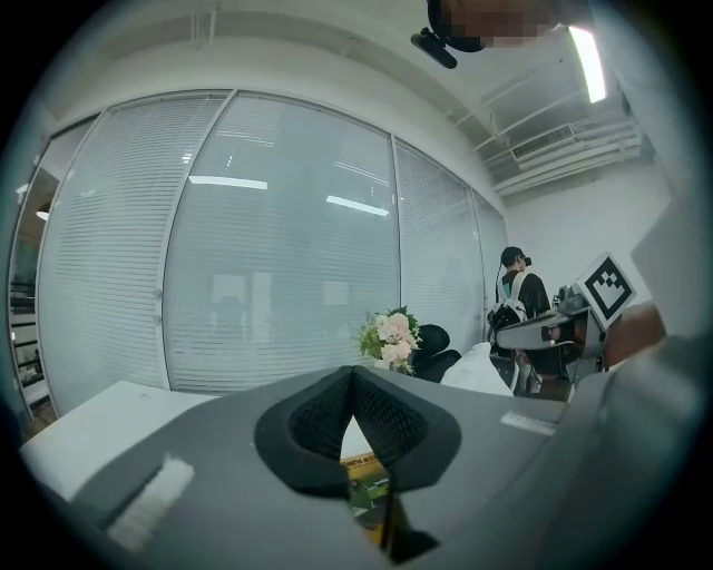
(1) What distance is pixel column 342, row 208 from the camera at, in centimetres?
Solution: 74.9 centimetres
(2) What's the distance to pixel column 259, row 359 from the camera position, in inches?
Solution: 21.4 inches
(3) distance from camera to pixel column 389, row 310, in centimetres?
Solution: 83.3 centimetres
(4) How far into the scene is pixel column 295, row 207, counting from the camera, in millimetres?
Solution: 647 millimetres
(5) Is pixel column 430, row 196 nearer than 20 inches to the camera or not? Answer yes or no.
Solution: no
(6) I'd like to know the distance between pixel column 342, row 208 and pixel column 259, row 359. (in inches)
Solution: 28.8 inches
